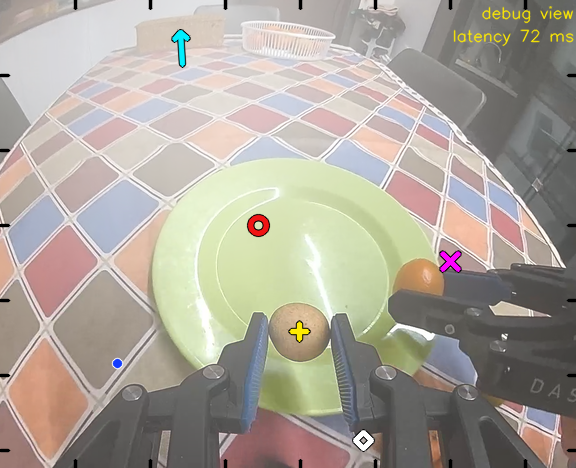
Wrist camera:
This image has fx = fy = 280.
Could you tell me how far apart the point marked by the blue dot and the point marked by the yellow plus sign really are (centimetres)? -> 12.6
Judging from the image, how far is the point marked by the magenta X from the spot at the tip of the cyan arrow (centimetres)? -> 80.1
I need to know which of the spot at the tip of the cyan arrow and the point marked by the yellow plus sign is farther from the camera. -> spot at the tip of the cyan arrow
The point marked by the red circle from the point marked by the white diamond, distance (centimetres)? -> 17.6
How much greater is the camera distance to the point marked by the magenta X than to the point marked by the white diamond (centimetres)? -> 10.8
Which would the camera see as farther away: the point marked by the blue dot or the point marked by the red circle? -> point marked by the red circle
